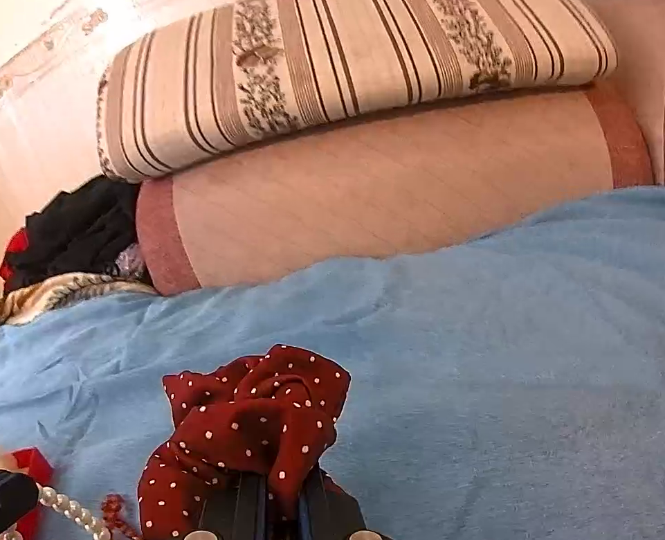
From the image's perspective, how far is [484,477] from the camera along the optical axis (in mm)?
221

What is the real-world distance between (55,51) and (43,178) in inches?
12.59

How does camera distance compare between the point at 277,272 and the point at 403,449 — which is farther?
the point at 277,272

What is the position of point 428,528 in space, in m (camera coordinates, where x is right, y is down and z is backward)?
(0.058, 0.139, -0.199)

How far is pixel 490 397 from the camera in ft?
0.898

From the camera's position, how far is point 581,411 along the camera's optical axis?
23.9 cm

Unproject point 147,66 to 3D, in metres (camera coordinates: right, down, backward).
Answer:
(-0.266, -0.327, -0.557)

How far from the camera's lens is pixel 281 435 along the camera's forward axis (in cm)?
9.6

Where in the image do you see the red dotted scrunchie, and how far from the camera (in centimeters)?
(246,424), 9.7 centimeters

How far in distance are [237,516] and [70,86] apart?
0.989 metres

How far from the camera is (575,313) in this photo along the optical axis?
326 millimetres

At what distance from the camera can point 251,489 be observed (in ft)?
0.285

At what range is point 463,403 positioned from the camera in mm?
274

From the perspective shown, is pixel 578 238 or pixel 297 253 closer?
pixel 578 238

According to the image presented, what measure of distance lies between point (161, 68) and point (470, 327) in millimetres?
541

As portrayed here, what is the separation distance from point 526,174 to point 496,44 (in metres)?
0.174

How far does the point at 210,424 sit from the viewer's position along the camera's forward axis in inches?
3.73

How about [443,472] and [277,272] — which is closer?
[443,472]
